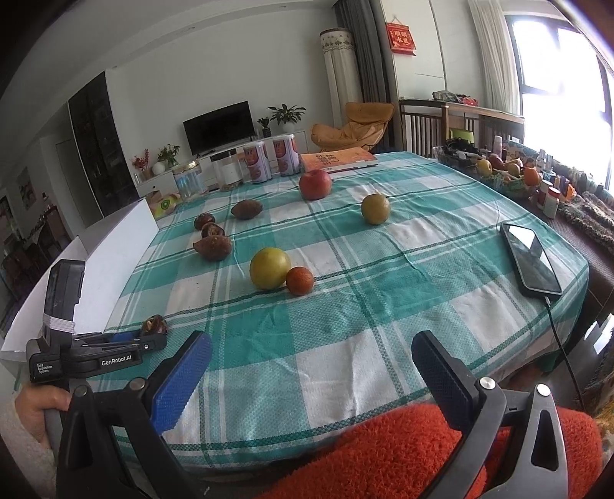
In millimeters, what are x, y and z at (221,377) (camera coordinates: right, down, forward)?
(-86, 110, 199)

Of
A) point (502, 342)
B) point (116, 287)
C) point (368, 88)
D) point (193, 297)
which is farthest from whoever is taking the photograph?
point (368, 88)

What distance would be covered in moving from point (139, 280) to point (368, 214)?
0.43 m

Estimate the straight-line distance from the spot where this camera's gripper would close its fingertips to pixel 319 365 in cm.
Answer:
8.8

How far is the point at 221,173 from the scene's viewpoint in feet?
2.08

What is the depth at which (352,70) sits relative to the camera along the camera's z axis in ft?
6.75

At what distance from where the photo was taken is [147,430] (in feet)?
0.14

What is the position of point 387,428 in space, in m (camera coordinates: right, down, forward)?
(0.053, 0.114, 0.129)

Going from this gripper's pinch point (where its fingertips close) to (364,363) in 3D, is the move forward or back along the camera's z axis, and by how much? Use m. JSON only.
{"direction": "forward", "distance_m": 0.063}

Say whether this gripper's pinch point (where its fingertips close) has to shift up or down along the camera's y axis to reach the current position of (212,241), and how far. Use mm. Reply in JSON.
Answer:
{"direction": "up", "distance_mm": 71}

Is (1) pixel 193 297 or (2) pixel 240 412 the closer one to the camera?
(2) pixel 240 412

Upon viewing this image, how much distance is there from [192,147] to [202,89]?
796mm

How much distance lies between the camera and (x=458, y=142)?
74.3cm

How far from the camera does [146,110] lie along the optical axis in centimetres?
203.6

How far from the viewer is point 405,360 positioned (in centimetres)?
18.6

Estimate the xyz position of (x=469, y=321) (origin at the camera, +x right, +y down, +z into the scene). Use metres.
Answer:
(0.163, 0.060, 0.198)

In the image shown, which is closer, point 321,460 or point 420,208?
point 321,460

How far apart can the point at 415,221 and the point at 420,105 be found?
2060mm

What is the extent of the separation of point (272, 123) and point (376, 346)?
302.3 centimetres

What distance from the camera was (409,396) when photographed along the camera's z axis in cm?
15.9

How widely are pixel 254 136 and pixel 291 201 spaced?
2663mm

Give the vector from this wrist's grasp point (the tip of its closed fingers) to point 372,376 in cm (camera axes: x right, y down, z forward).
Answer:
(5.1, 5.9, 5.2)

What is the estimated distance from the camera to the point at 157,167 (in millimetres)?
2426

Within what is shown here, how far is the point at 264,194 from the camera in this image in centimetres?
56.3

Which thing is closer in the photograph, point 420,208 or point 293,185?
point 420,208

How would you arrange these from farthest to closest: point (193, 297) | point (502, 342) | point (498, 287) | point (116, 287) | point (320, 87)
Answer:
point (320, 87)
point (116, 287)
point (193, 297)
point (498, 287)
point (502, 342)

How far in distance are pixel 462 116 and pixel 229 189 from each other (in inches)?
108.57
